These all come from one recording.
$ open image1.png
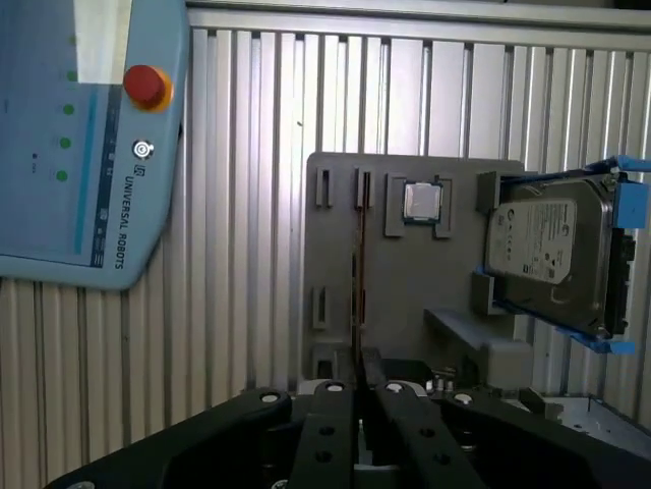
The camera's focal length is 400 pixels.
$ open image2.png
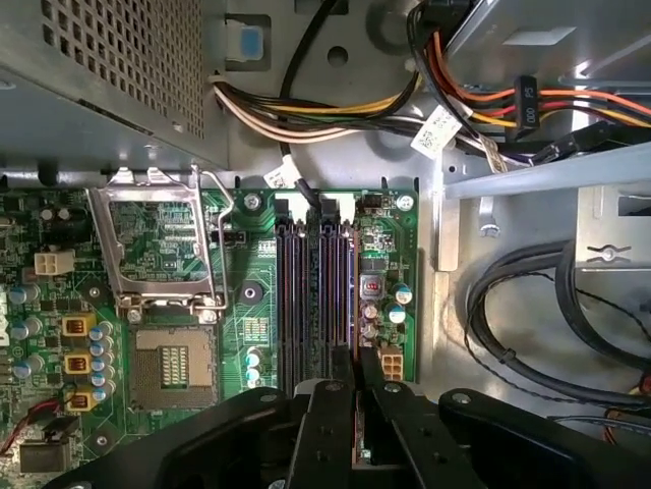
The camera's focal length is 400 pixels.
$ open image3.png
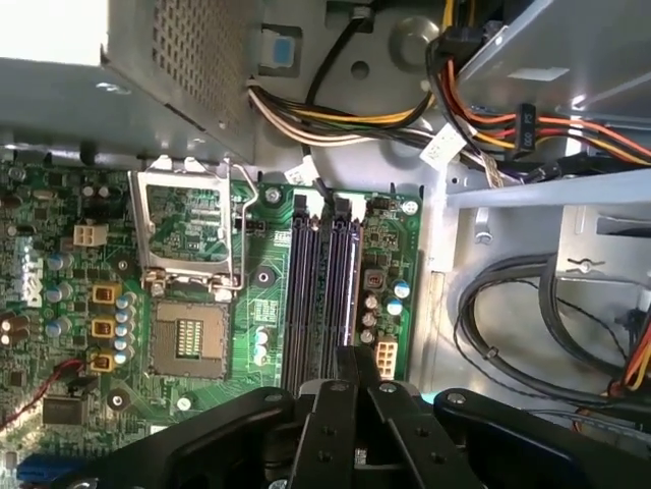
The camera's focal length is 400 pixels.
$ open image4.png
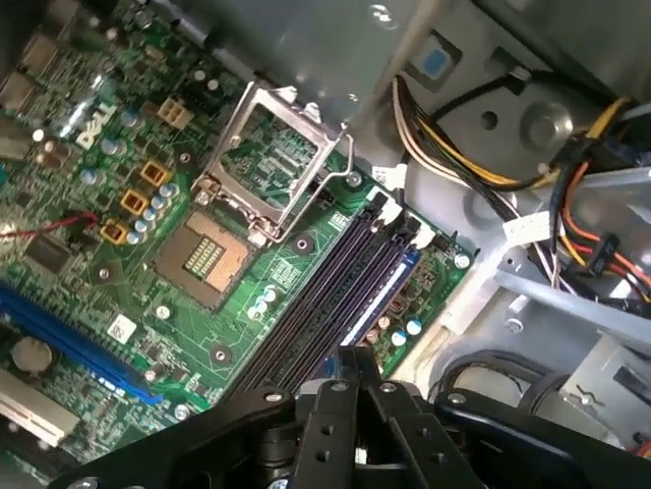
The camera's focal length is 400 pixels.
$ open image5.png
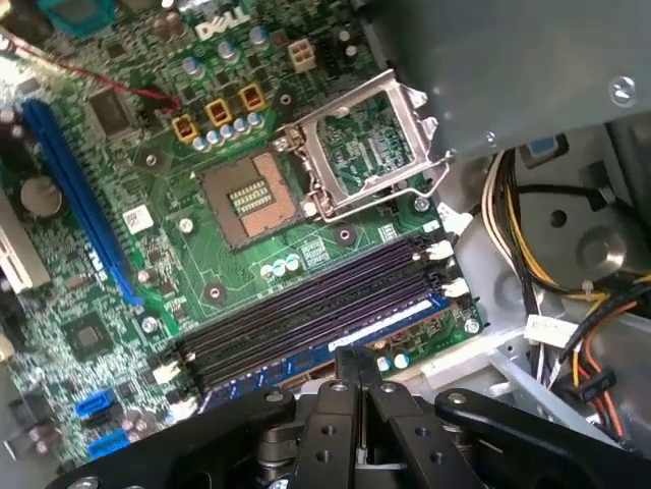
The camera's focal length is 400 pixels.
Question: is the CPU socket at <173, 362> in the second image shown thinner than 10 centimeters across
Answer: yep

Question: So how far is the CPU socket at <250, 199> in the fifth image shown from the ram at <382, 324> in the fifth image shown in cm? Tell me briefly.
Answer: Around 9.1 centimeters, point to point.

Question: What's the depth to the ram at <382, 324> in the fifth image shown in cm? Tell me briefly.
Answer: Estimated at 19.2 centimeters.

